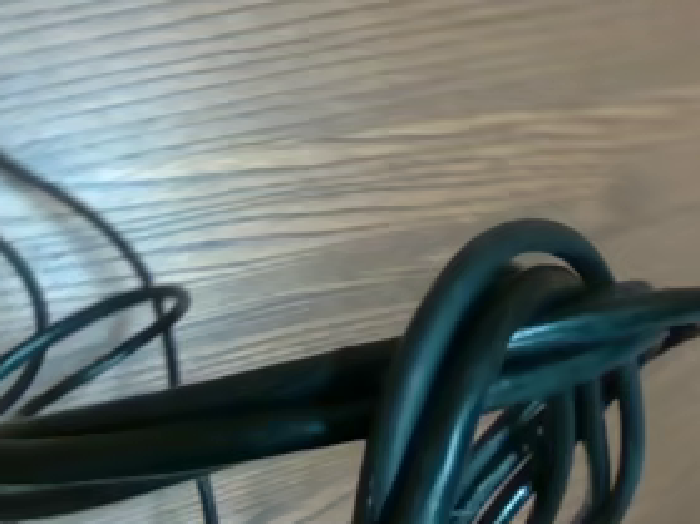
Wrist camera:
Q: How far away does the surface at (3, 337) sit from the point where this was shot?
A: I'd say 33.4 cm.
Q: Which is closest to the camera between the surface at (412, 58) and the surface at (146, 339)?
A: The surface at (146, 339) is closer.
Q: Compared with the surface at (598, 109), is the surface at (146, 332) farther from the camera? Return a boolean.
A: False
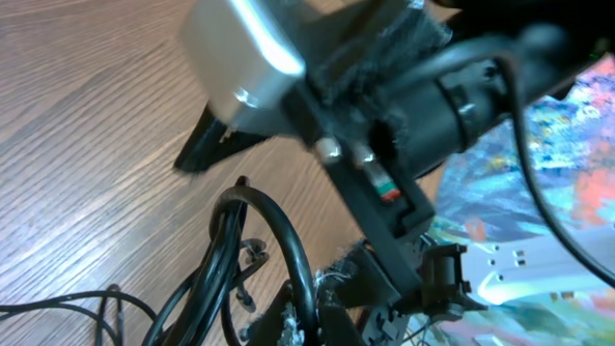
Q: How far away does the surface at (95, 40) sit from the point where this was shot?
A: I'd say 44.1 cm.
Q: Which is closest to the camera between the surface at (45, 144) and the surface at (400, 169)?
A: The surface at (400, 169) is closer.
